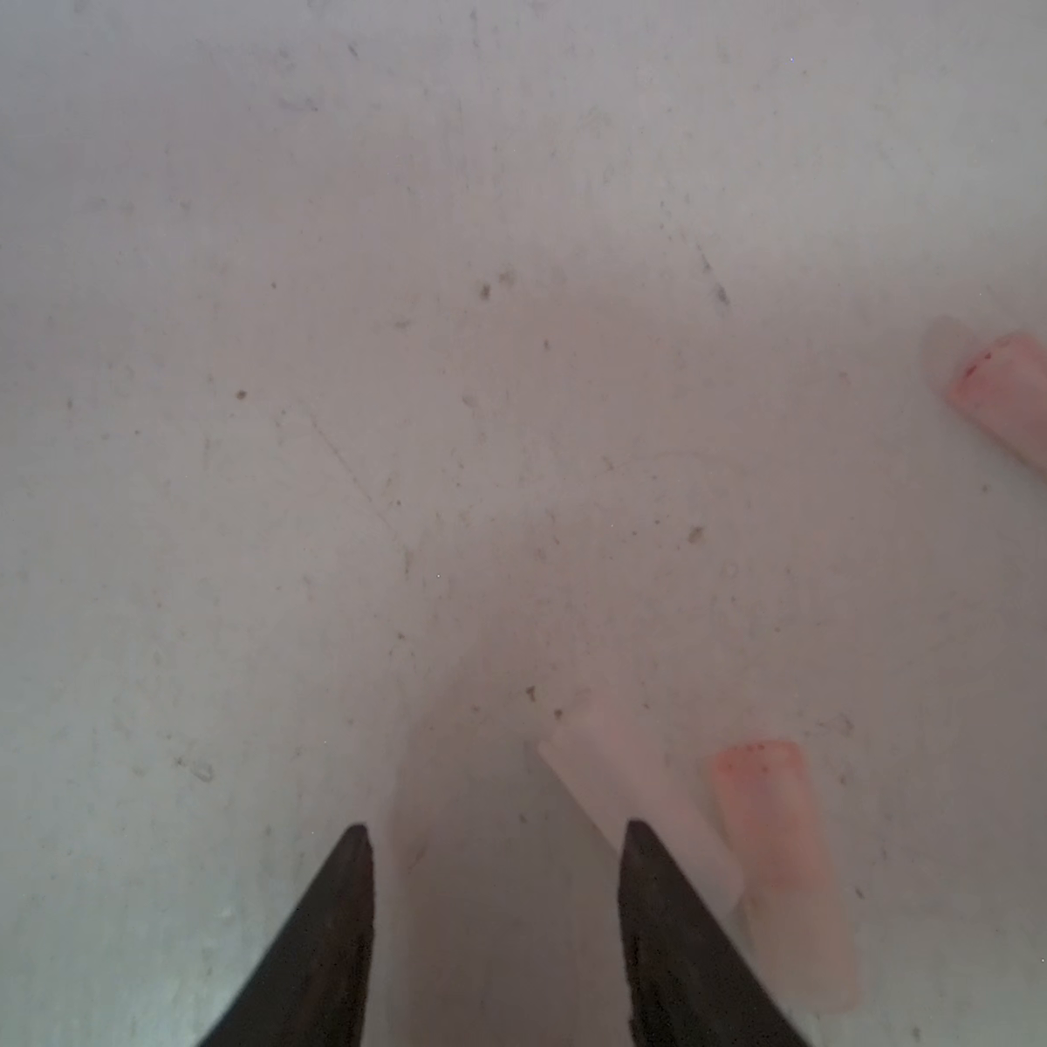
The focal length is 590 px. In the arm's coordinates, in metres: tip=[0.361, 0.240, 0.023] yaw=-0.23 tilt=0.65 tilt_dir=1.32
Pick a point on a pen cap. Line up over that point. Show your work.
Pen cap: at (633, 799)
Spot straight below the gripper: (493, 827)
Error right in the image ≈ 0.027 m
Error up in the image ≈ 0.004 m
Image right, in the arm's axes = (cos(yaw), sin(yaw)) = (cos(-0.23), sin(-0.23)) = (0.974, -0.228)
Image up, in the arm's axes = (-sin(yaw), cos(yaw)) = (0.228, 0.974)
Move = error right × image right + error up × image up = 0.027 × (0.974, -0.228) + 0.004 × (0.228, 0.974) = (0.027, -0.002) m
Target = tip + move = (0.361, 0.240) + (0.027, -0.002) = (0.388, 0.238) m
Length of the move = √(0.027² + (-0.002)²) = 0.027 m
Lined up before moving (within 0.02 m)? 0.027 ≥ 0.02, so no
